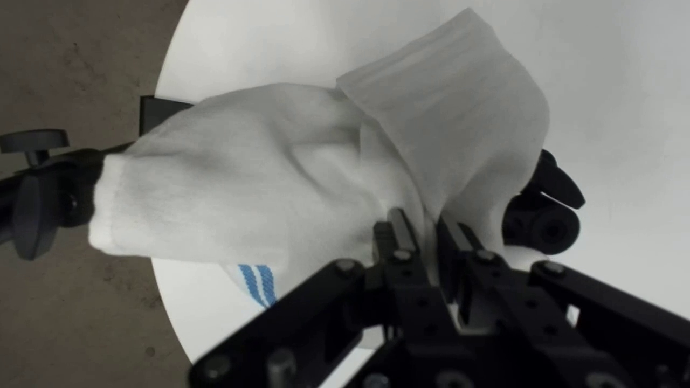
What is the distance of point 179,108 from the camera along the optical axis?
1.332 feet

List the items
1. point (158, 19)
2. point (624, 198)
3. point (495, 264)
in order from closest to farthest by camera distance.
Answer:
point (495, 264)
point (624, 198)
point (158, 19)

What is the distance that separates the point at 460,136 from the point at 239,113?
10.8 centimetres

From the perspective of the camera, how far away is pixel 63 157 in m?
0.241

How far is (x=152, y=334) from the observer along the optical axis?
141.2cm

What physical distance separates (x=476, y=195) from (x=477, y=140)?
0.027 meters

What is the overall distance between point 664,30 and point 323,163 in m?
0.388

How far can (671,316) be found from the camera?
0.103m

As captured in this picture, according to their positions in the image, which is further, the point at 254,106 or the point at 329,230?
the point at 254,106

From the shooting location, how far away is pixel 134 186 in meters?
0.177

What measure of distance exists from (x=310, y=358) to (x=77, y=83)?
54.87 inches

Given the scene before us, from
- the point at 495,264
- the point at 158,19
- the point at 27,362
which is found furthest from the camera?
the point at 27,362

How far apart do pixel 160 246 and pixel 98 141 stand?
1265mm

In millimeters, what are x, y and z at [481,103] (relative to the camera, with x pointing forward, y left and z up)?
(188, -64, 44)

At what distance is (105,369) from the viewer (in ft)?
4.779

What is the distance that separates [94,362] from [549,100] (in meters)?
1.692

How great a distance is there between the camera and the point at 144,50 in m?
1.150

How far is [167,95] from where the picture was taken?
1.383 ft

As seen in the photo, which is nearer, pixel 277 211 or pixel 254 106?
pixel 277 211

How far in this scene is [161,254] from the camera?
0.179 metres

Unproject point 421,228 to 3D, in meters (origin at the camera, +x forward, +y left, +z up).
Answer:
(0.160, -0.030, -0.014)

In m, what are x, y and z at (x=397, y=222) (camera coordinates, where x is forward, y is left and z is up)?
(0.155, -0.020, -0.011)

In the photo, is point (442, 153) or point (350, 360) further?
point (350, 360)
